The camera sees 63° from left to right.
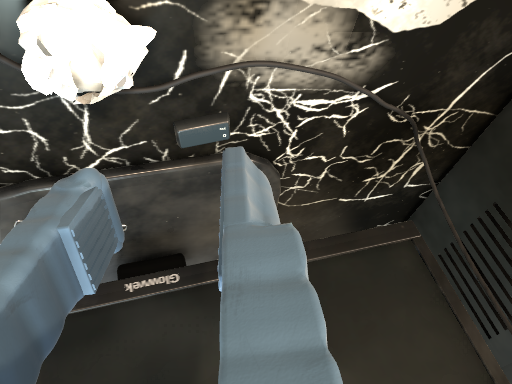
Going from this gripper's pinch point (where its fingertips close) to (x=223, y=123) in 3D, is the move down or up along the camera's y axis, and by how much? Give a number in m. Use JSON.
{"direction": "up", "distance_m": 0.041}

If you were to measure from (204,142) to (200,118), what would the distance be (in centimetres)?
1.7

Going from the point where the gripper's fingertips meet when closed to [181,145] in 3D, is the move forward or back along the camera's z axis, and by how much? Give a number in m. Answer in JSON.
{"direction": "forward", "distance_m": 0.080}

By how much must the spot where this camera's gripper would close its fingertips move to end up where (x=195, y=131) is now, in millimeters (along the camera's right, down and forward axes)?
(-26, -35, 75)

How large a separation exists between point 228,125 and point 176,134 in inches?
1.35

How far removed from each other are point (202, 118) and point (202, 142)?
17 millimetres

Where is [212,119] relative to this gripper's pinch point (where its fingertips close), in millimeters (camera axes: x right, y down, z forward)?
(-15, -43, 76)

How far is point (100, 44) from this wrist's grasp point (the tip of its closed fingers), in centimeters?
8.5

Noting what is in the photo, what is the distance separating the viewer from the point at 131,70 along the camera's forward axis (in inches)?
8.36

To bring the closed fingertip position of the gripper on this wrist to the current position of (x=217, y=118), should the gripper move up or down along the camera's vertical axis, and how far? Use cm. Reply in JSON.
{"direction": "up", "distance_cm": 4.4}

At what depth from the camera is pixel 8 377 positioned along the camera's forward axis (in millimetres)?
110

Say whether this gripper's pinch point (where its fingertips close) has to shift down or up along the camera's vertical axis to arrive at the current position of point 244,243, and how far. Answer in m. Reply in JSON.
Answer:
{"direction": "down", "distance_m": 0.018}

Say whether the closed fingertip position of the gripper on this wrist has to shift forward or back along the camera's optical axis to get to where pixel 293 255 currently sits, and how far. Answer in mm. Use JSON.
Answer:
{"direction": "back", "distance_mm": 89}

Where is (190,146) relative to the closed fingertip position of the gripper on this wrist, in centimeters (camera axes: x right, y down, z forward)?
(-3.0, -2.7, 8.3)

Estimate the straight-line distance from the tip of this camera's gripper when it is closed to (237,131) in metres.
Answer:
0.10

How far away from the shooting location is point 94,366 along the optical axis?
26.9 centimetres

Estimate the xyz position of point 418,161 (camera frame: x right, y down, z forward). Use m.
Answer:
(0.153, -0.029, 0.390)

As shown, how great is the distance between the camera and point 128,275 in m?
0.36

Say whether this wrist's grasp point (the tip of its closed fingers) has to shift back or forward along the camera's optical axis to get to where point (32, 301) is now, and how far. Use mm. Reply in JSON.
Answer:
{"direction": "back", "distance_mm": 69}

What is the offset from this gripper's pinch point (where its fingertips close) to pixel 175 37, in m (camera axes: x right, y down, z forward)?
(-0.029, -0.079, 0.027)
